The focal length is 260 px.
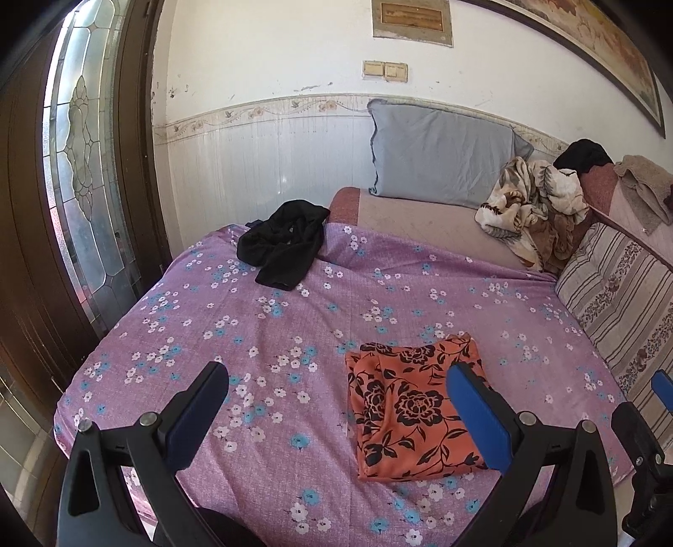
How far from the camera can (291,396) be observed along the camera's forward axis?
1.354 ft

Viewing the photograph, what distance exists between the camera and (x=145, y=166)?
0.859 meters

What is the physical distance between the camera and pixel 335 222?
0.820 metres

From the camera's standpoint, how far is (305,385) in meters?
0.438

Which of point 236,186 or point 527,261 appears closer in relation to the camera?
point 527,261

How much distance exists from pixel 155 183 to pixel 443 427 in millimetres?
1396

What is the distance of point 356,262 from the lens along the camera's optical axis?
80.8 centimetres

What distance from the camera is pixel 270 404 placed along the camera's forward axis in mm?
391

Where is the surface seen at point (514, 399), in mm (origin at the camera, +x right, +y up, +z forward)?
(350, -215, 384)

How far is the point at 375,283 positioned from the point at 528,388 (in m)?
0.494

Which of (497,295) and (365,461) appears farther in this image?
(497,295)

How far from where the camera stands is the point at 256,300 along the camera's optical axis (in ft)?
2.128

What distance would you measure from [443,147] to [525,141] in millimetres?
409

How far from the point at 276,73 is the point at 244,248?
0.769 meters

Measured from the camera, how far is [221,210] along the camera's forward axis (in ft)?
3.688

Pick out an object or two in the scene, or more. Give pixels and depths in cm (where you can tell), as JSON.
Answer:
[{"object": "glazed wooden door", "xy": [80, 176]}, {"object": "grey pillow", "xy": [441, 154], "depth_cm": 77.5}, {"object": "crumpled black garment", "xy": [284, 243], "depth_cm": 76.9}, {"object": "crumpled beige blanket", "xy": [534, 206], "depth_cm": 70.4}, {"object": "purple flowered bedspread", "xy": [268, 337], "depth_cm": 53.8}]

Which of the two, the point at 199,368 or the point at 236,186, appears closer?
the point at 199,368

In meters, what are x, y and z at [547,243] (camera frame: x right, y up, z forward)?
(0.743, 0.162, 0.674)
